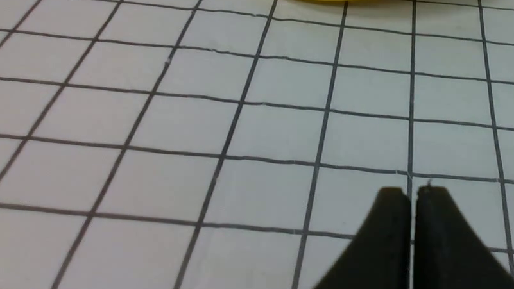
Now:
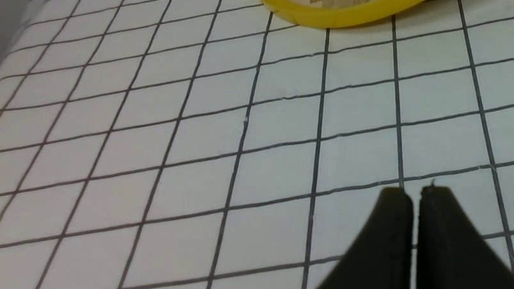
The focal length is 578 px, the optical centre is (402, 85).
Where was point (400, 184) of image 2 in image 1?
[314, 169]
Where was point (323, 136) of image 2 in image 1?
[246, 100]
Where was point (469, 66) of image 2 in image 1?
[409, 73]
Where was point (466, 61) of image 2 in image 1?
[407, 67]
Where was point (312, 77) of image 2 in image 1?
[249, 38]
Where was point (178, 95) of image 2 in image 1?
[99, 15]
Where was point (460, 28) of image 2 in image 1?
[409, 33]
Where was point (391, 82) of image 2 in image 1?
[329, 65]
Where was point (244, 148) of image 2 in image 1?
[159, 90]
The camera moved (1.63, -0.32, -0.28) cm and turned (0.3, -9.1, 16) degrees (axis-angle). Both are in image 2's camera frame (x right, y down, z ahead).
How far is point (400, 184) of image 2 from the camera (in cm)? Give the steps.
Match in image 1: (314, 169)
Lens distortion: small
With the camera's turn undone = (314, 169) rotated by (-0.3, 9.1, -16) degrees = (432, 180)
Parallax in x = 432 - 400 = 32 px
Pixels from centre = 432 - 402 = 30 px
Depth = (focal length · move right - pixels from centre · move ahead) / parallax = (578 · 1.63 - 30 · (-0.28)) / 32 = (942.14 - (-8.4)) / 32 = 950.54 / 32 = 29.7 cm
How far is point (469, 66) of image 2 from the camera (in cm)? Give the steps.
Match in image 1: (409, 73)
Lens distortion: small
With the camera's turn undone = (409, 73) rotated by (-0.3, 9.1, -16) degrees = (497, 61)
Parallax in x = 497 - 469 = 28 px
Pixels from centre = 497 - 402 = 95 px
Depth = (focal length · move right - pixels from centre · move ahead) / parallax = (578 · 1.63 - 95 · (-0.28)) / 28 = (942.14 - (-26.6)) / 28 = 968.74 / 28 = 34.6 cm
